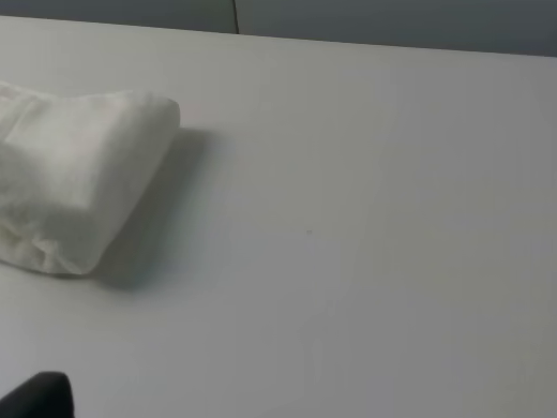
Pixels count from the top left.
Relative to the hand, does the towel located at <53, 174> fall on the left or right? Left.
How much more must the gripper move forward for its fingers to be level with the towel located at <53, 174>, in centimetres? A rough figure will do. 35 cm.
